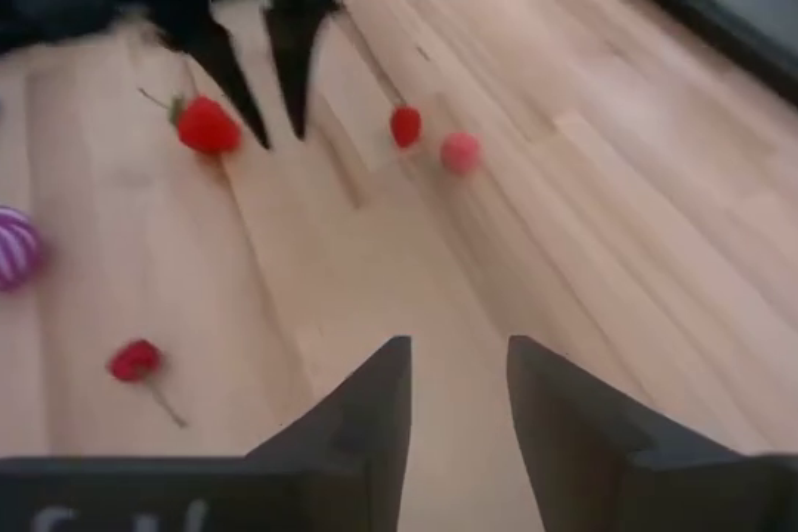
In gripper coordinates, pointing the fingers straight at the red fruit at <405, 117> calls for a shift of 0.8 inches left and 1.5 inches up.
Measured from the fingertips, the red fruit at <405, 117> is 10.2 inches away.
